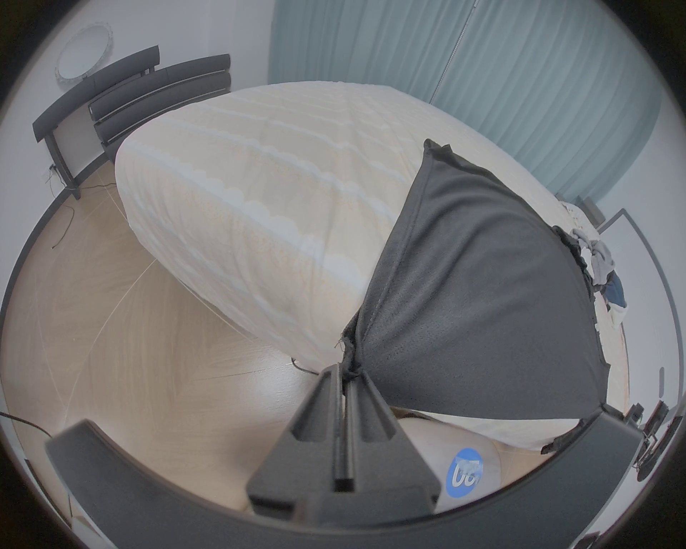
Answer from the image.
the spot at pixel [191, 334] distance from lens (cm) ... 43.0
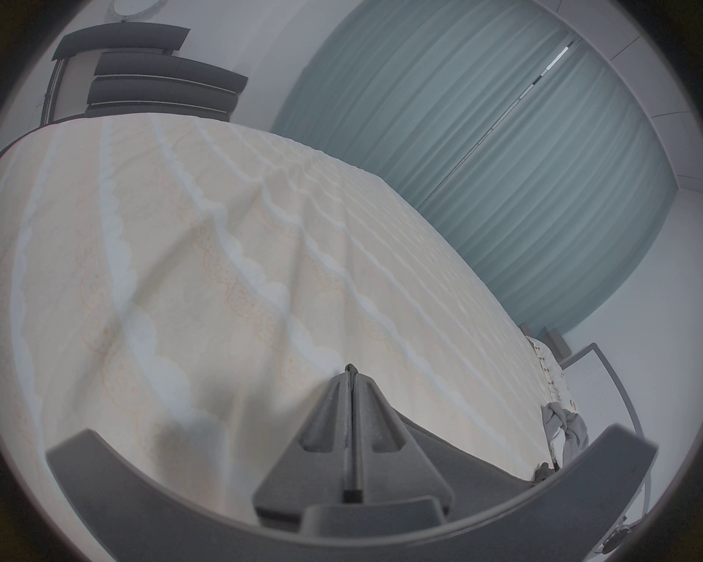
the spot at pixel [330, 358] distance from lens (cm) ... 11.7
